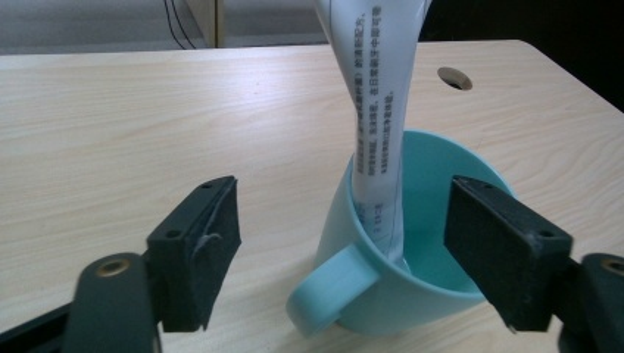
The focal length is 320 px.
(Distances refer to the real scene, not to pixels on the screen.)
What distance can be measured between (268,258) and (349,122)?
16.3cm

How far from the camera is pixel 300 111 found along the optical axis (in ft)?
1.013

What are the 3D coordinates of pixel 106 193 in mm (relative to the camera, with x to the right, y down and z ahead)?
(-139, 11, 214)

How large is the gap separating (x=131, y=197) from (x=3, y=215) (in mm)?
68

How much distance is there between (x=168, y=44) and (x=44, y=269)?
137.3 centimetres

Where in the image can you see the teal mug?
(412, 271)

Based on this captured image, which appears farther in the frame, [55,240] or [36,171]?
[36,171]

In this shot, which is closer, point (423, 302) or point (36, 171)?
point (423, 302)

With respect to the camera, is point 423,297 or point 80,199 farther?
point 80,199

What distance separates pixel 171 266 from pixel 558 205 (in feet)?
1.191

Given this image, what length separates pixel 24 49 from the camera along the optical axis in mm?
1128

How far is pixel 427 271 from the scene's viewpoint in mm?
199

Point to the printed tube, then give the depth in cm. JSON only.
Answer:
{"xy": [378, 111], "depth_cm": 9.3}

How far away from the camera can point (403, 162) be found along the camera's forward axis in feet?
0.577

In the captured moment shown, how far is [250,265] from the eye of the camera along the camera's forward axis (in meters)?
0.205

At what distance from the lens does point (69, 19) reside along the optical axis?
1.276 meters

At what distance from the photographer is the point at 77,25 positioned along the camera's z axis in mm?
1267

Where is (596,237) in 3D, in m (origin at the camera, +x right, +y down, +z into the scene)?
(0.264, 0.056, 0.294)

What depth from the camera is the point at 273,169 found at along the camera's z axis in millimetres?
258
